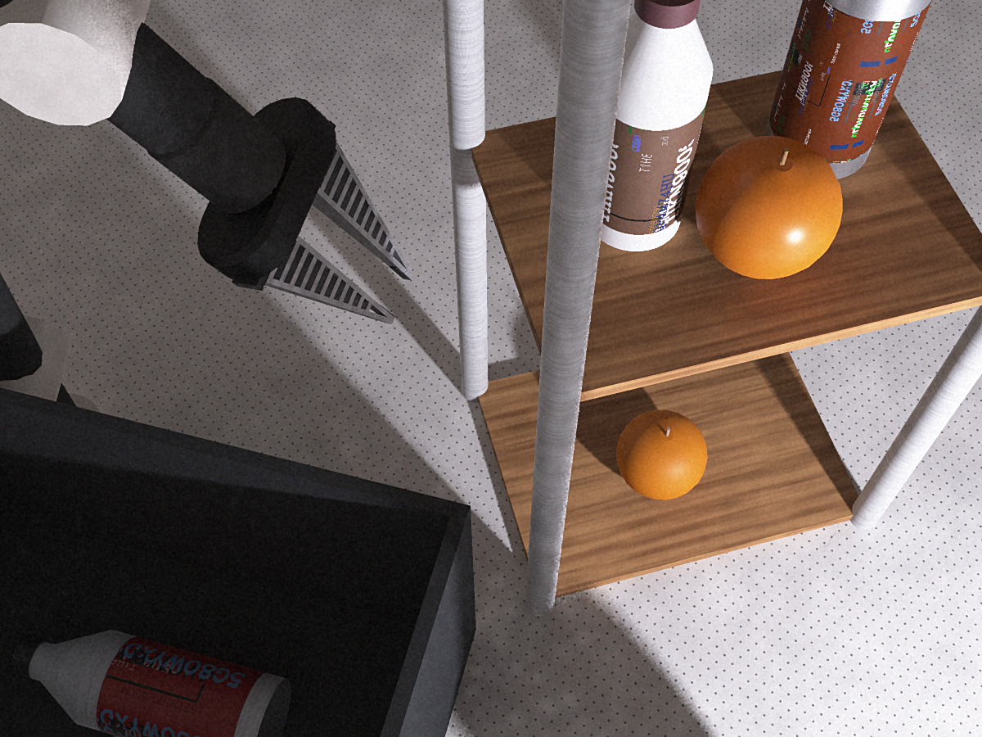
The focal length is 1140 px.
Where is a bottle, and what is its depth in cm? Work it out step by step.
Location: (153, 688)
Opposite edges: (13, 654), (282, 729)
Size in pixels = √((282 - 13)² + (729 - 654)²) = 279 px
Physical size ≈ 19.3 cm
Depth = focal length · physical size / size in pixels = 1140 · 19.3 / 279 = 78.9 cm
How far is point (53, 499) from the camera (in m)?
0.83
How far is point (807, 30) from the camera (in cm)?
60.0
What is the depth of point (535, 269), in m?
0.64
